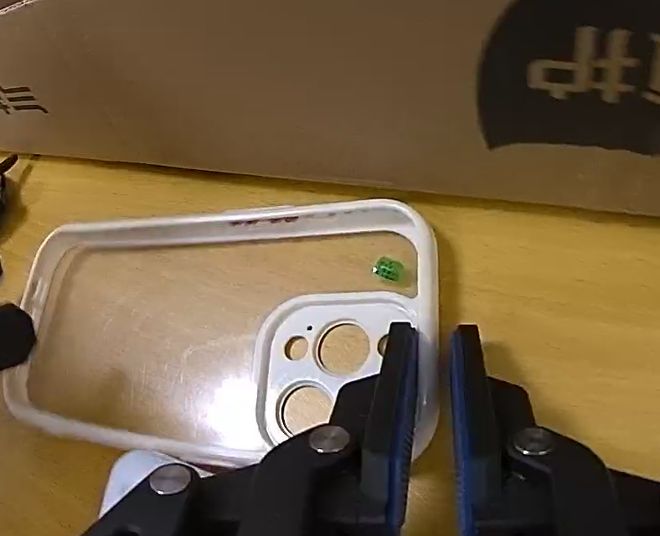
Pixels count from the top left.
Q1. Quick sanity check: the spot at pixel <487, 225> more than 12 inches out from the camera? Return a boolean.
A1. false

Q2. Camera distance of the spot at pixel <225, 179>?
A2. It's about 7 inches away.

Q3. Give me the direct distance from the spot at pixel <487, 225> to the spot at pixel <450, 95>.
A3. Somewhere around 2 inches.

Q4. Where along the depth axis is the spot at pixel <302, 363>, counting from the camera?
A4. It's 5 inches away.

